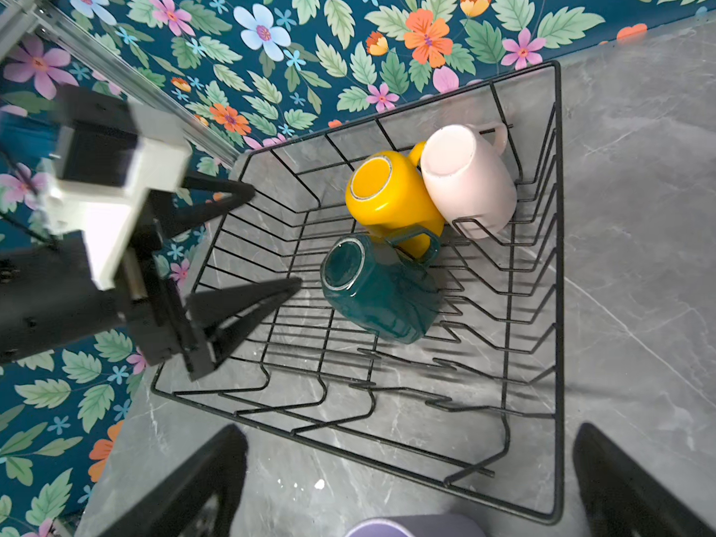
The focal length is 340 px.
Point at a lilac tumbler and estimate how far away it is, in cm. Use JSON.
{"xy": [431, 535], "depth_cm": 21.2}
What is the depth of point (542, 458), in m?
0.286
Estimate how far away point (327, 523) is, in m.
0.351
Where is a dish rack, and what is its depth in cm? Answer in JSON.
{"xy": [445, 412], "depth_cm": 33.9}
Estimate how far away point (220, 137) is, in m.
0.817
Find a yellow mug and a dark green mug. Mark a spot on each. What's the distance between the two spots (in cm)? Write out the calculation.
Yellow mug: at (388, 199), depth ≈ 32.6 cm
Dark green mug: at (381, 289), depth ≈ 29.3 cm
Offset across the image ≈ 7.8 cm
Depth offset = 32.6 - 29.3 = 3.3 cm
Total distance = √(offset across the image² + depth offset²) = √(7.8² + 3.3²) = 8.5 cm
